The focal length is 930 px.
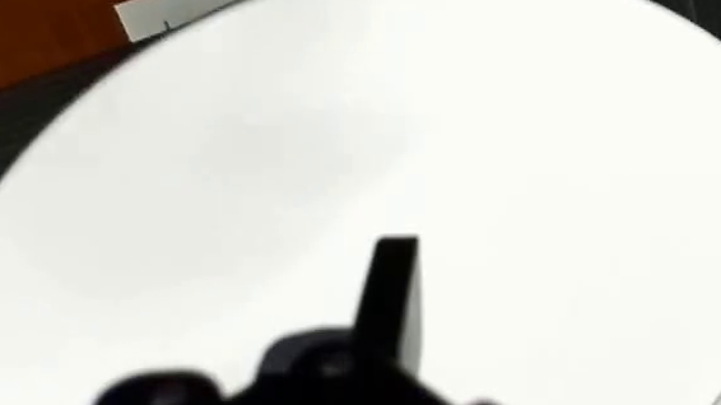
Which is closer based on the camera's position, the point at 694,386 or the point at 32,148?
the point at 32,148

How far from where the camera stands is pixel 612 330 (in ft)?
1.94

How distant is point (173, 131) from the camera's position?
1.678 ft

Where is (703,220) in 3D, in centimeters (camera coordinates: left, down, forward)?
(-21.5, 1.2, 56.5)

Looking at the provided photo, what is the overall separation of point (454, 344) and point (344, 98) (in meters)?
0.17

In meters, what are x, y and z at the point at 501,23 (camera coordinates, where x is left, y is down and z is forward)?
(-0.078, -0.099, 0.508)

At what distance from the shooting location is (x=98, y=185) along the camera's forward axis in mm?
517

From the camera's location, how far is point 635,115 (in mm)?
535

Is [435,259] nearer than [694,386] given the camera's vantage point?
Yes

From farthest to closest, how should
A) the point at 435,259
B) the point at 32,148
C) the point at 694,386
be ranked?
1. the point at 694,386
2. the point at 435,259
3. the point at 32,148

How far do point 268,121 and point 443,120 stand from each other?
97mm

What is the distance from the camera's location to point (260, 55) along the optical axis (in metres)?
0.50

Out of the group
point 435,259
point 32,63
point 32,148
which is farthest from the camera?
point 32,63

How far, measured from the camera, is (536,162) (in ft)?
1.77

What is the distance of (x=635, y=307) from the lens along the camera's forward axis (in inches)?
23.05

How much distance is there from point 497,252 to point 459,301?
39 millimetres

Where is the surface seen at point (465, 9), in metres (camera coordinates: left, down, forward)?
(-0.057, -0.105, 0.504)

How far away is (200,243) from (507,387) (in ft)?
0.71

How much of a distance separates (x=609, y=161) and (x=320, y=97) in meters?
0.18

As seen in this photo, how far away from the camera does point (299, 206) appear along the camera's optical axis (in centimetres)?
53.7

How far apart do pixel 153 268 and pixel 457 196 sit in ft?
0.57

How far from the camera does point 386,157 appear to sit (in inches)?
20.93

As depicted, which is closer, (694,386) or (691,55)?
(691,55)
